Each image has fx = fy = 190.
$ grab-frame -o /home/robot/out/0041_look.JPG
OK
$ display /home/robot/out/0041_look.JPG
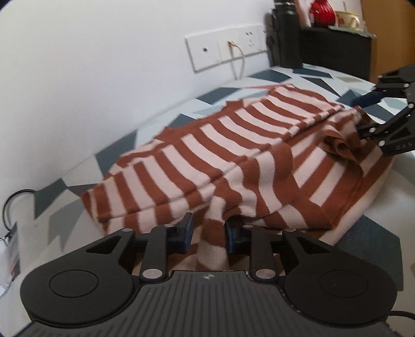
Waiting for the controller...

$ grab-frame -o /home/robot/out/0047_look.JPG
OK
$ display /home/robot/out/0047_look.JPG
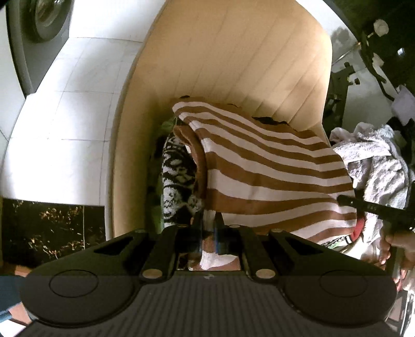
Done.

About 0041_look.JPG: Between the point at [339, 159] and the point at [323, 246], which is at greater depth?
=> point at [339, 159]
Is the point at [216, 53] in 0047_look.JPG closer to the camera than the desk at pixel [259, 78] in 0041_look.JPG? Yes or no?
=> yes
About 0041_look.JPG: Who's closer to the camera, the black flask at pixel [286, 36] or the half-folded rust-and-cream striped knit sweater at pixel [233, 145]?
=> half-folded rust-and-cream striped knit sweater
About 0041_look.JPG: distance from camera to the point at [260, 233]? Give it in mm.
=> 92
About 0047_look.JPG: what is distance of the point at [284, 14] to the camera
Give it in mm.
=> 234
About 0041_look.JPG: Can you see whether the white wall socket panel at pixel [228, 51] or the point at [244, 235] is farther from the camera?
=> white wall socket panel at pixel [228, 51]
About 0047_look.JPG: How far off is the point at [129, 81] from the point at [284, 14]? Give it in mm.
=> 283
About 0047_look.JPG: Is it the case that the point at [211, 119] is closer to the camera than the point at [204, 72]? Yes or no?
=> yes
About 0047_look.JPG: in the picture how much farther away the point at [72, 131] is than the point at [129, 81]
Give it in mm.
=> 442
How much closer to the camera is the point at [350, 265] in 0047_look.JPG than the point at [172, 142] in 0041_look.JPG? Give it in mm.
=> 230
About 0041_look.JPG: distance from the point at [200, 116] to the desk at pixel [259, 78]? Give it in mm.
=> 241
